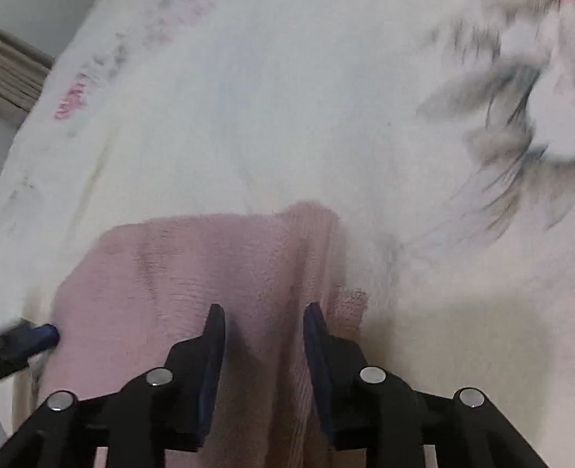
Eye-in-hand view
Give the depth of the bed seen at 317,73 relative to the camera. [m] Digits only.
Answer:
0.231
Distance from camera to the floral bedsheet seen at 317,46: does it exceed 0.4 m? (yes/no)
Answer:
No
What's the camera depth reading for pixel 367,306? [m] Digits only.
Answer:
0.154
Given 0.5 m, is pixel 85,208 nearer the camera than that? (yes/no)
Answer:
Yes
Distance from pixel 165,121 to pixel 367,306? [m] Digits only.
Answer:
0.276
